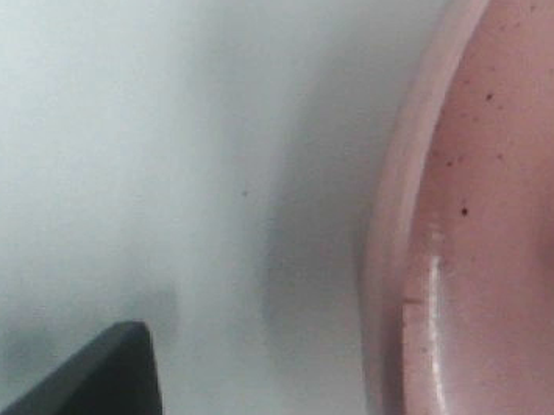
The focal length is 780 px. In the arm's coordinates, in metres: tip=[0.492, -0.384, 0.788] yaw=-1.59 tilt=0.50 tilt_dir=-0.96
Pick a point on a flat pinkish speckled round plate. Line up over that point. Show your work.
Flat pinkish speckled round plate: at (542, 258)
Going straight down, the gripper lands at: (300, 317)
Gap right in the image ≈ 0.051 m
Gap up in the image ≈ 0.009 m
Image right, in the arm's axes = (cos(yaw), sin(yaw)) = (cos(-1.59), sin(-1.59)) = (-0.019, -1.000)
Image up, in the arm's axes = (-sin(yaw), cos(yaw)) = (1.000, -0.019)
Move = gap right · image right + gap up · image up = 0.051 · (-0.019, -1.000) + 0.009 · (1.000, -0.019) = (0.008, -0.051) m
Target = tip + move = (0.492, -0.384) + (0.008, -0.051) = (0.500, -0.435) m
Distance to move = √(0.008² + (-0.051)²) = 0.052 m
Lined up before the move (within 0.02 m)? 0.052 ≥ 0.02, so no
